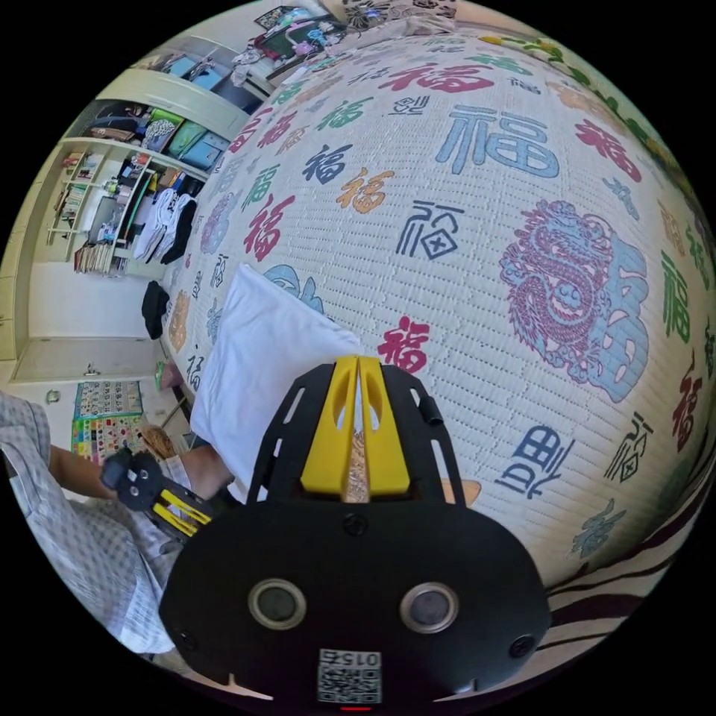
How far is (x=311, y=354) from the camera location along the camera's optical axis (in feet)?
0.702

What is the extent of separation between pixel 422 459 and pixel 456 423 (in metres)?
0.108

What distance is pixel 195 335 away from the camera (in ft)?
1.242

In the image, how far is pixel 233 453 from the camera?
0.985 ft

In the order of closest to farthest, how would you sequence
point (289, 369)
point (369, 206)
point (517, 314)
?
point (517, 314) < point (369, 206) < point (289, 369)

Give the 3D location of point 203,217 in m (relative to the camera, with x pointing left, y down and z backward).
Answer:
(0.433, -0.410, -0.408)

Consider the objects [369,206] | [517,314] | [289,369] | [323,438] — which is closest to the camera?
[323,438]

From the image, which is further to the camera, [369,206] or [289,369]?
[289,369]

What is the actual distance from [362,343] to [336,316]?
39mm

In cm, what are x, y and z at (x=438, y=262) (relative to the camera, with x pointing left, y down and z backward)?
(-6.7, -8.4, -15.5)

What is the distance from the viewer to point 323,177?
0.206m

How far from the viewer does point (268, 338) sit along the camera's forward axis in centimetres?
24.4

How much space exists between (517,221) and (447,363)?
138 mm

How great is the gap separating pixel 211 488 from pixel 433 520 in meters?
0.578

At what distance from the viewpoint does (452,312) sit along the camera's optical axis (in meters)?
0.154

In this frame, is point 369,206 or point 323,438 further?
point 369,206

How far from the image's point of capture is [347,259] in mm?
194

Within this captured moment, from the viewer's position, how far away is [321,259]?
0.681 ft

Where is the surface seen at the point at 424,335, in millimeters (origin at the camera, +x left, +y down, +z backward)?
(-55, -23, -166)

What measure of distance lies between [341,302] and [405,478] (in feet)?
0.562

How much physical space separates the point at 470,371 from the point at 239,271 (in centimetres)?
33.6

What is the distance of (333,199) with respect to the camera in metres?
0.199

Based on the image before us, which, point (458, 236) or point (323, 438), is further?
point (458, 236)
